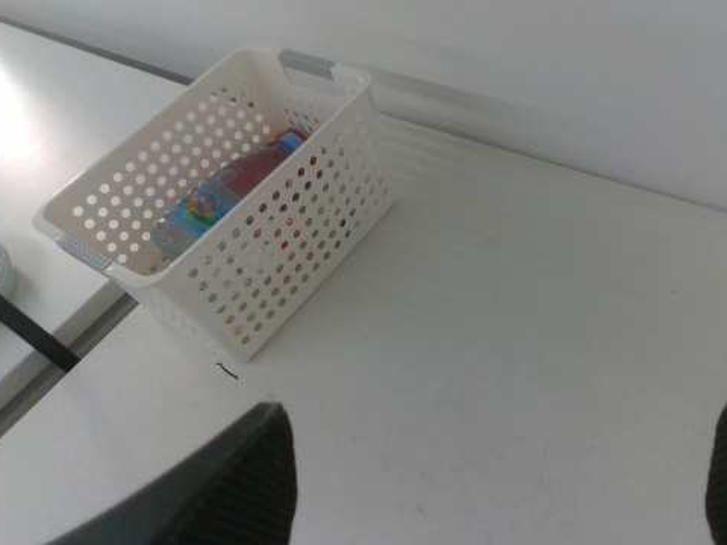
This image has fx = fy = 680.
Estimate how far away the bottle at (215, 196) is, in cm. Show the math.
Real span ≈ 16.4 cm
Opposite edges: (158, 248), (290, 129)
Span in the image = √((290 − 158)² + (248 − 129)²) = 178 px
Depth = focal length × real span / span in the image = 680 × 16.4 / 178 = 62.7 cm
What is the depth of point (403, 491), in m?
0.508
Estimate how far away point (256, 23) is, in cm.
80.7
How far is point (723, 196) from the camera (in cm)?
62.1
